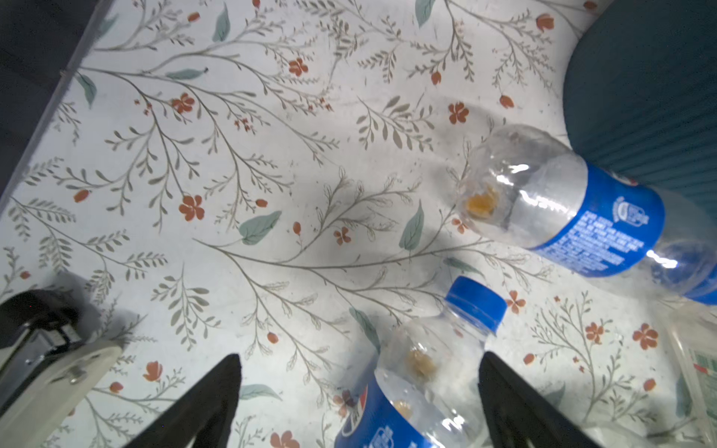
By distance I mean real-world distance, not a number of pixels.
The spot at pixel column 155, row 353 lies at a distance from the spot at pixel column 640, row 104 of about thirty-three centimetres.
The spot at pixel column 618, row 247 lies at a distance from the spot at pixel column 573, row 86 of about thirteen centimetres.
The spot at pixel column 540, row 126 lies at a distance from the spot at pixel column 310, row 109 of about eighteen centimetres.
The estimated depth of the spot at pixel column 310, row 109 from the camera is nineteen centimetres.
Of the spot at pixel column 540, row 126 and the spot at pixel column 640, row 104, nearest the camera position is the spot at pixel column 640, row 104.
Subtracting the depth of the spot at pixel column 618, row 247 from that of the spot at pixel column 396, row 165 gives six centimetres.
The range from the camera to the spot at pixel column 155, row 353 is seventeen centimetres.
From the viewpoint of this photo, the spot at pixel column 573, row 86 is nineteen centimetres away.
